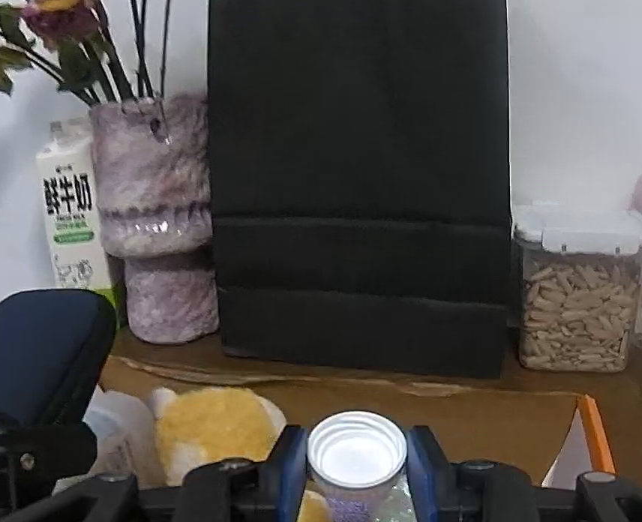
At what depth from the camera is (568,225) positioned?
401 mm

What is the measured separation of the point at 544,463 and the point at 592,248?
178 mm

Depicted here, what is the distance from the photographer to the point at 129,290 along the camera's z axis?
0.548 m

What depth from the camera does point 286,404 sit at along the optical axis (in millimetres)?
320

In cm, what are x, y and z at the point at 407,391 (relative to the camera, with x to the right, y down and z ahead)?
(4.7, 7.1, 29.5)

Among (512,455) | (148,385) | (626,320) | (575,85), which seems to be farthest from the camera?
(575,85)

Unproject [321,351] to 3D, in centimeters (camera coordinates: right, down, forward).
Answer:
(0.0, 7.8, 48.1)

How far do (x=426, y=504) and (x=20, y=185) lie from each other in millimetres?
763

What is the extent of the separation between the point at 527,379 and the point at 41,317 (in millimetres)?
371

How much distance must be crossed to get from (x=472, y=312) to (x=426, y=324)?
39 millimetres

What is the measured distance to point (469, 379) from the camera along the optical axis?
43.7 centimetres

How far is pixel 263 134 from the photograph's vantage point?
451mm

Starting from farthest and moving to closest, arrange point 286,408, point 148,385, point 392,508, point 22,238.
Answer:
1. point 22,238
2. point 148,385
3. point 286,408
4. point 392,508

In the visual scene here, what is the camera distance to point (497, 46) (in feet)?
1.183

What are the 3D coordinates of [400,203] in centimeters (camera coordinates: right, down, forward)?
(6.1, -4.5, 42.7)

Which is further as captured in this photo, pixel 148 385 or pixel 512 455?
pixel 148 385

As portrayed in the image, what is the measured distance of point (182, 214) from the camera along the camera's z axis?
1.646 feet

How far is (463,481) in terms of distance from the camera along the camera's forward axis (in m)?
0.096

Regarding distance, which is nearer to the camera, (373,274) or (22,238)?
(373,274)

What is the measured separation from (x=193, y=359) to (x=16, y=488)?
393 millimetres

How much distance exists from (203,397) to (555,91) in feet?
1.339

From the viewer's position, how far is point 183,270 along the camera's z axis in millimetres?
529
